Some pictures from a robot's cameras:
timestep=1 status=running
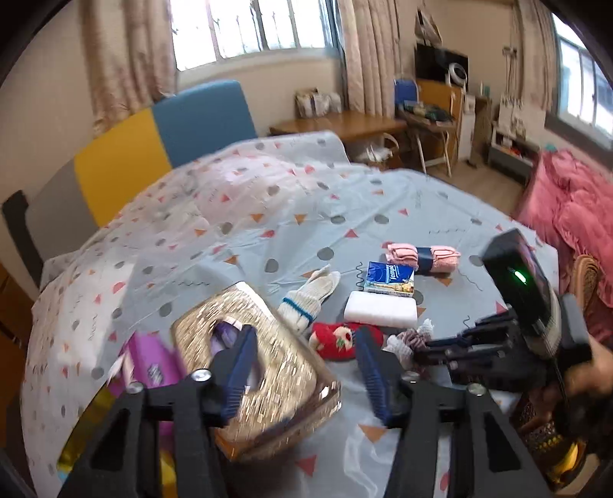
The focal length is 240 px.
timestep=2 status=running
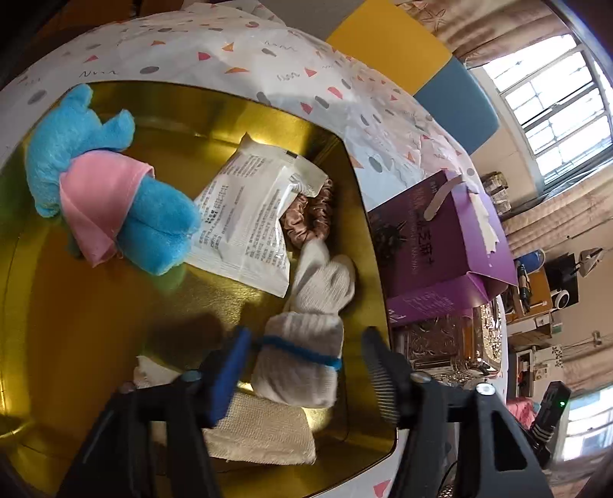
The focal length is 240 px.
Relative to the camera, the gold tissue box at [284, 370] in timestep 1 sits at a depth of 0.19 m.
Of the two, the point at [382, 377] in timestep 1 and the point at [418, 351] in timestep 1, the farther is the point at [418, 351] in timestep 1.
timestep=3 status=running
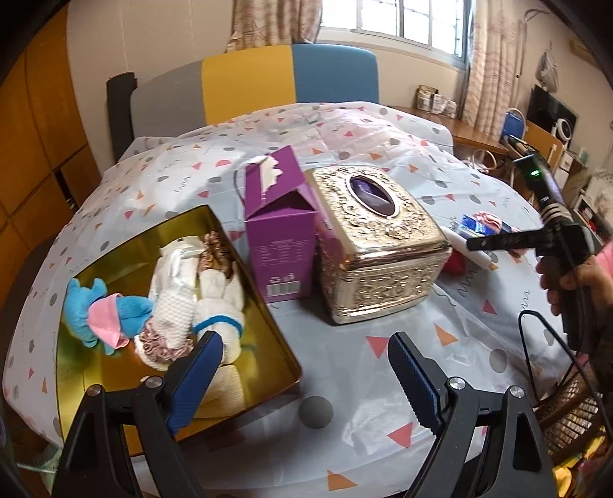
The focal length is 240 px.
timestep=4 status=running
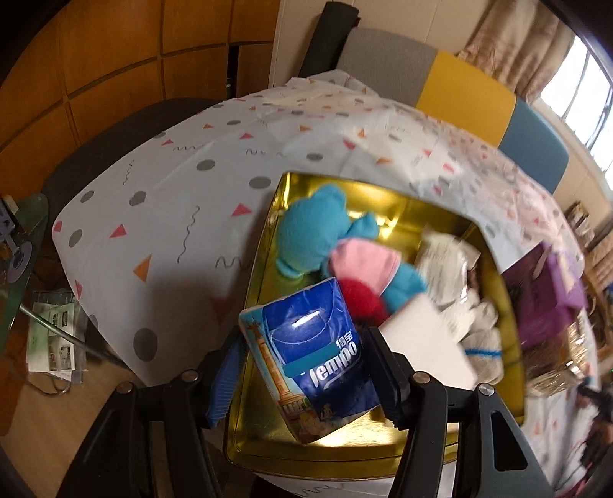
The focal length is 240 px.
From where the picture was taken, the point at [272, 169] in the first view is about 0.58 m away.
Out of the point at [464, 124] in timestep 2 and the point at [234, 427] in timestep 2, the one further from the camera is the point at [464, 124] in timestep 2.
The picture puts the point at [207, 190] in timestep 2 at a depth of 0.14 m.
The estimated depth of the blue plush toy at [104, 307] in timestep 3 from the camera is 0.20 m.
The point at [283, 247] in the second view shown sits 0.15 m from the camera.
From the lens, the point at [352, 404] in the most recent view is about 0.09 m away.
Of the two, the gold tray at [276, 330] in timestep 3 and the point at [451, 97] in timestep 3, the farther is the point at [451, 97] in timestep 3.
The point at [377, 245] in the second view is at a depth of 0.19 m.
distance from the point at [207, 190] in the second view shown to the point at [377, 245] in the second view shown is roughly 0.14 m
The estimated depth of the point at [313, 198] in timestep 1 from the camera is 0.51 m.
